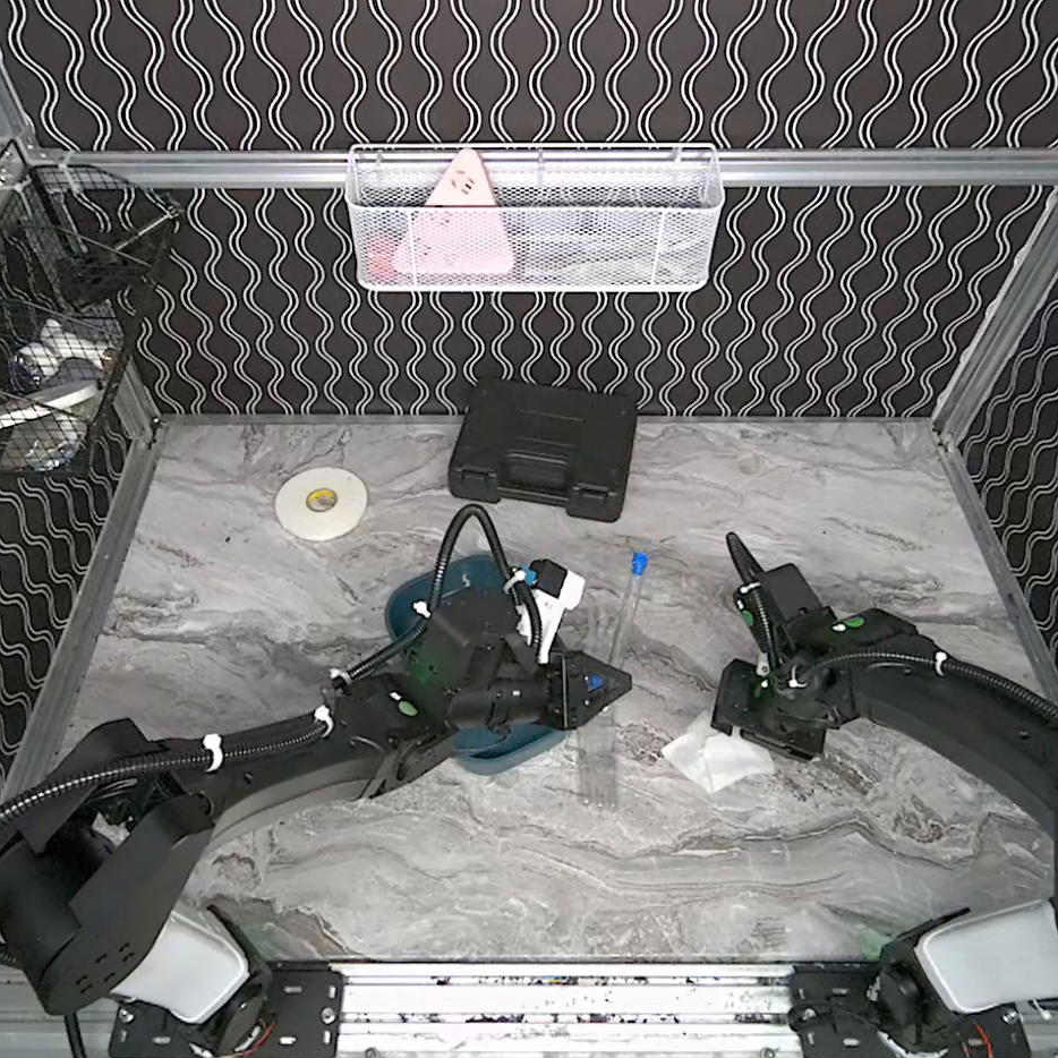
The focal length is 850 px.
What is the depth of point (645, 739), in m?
0.930
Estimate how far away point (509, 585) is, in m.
0.750
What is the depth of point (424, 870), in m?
0.845
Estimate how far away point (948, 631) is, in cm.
102.0
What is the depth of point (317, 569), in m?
1.071
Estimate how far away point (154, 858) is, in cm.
43.8
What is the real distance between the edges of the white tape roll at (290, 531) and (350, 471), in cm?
11.5
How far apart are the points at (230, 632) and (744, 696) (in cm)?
59.5
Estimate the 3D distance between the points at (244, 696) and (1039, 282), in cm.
108.6
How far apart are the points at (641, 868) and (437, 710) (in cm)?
32.7
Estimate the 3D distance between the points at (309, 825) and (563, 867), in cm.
26.4
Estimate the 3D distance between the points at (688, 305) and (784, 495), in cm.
28.8
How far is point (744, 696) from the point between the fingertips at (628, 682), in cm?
11.6
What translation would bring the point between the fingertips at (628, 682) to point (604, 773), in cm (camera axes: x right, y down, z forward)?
-1.0, 11.8, 10.2
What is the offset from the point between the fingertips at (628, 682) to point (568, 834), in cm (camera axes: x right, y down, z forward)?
-5.2, 16.9, 6.5
